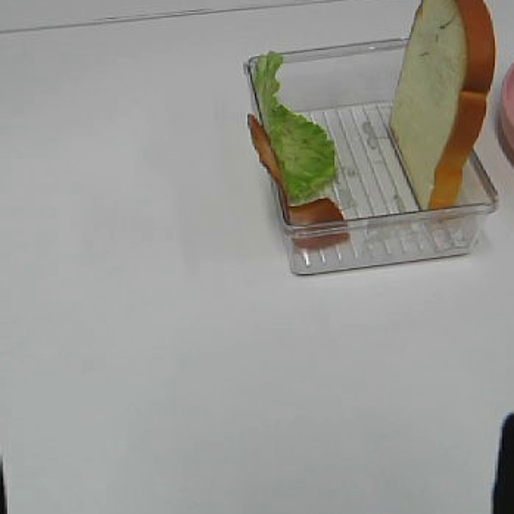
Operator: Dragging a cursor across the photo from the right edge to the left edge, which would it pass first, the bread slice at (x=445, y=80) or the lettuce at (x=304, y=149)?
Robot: the bread slice
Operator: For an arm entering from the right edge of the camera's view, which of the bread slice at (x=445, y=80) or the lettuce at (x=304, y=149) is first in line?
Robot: the bread slice
